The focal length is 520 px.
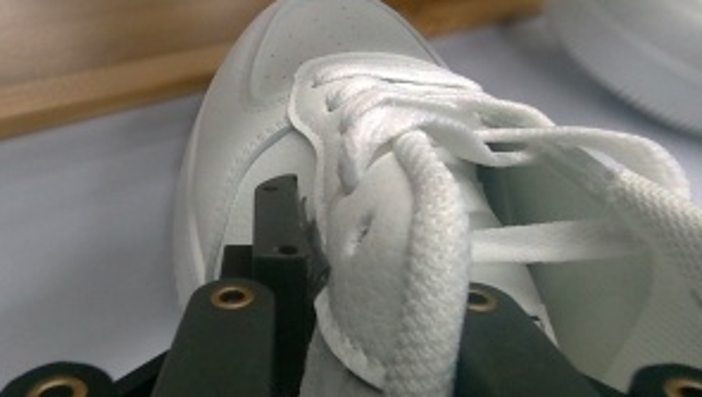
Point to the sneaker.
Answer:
[286, 74]

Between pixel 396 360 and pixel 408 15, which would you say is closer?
pixel 396 360

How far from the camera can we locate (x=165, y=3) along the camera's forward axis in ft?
0.90

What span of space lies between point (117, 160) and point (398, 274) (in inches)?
6.12

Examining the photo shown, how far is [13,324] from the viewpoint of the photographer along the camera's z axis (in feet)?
0.47

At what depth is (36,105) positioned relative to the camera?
0.635 ft

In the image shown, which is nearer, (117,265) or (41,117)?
(117,265)

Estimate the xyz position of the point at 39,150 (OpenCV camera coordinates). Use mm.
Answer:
(-121, -19, 188)

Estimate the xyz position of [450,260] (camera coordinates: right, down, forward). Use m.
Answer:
(0.014, 0.009, 0.077)

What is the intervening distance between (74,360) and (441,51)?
0.870 ft

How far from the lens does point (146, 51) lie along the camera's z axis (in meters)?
0.24

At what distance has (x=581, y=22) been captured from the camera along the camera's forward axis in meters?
0.32

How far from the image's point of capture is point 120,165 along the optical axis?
0.641ft

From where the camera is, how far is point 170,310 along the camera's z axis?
0.530 feet

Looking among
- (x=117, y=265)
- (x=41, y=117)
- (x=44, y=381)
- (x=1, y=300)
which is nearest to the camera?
(x=44, y=381)

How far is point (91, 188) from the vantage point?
184 millimetres

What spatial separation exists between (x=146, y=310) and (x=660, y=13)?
29.7 centimetres
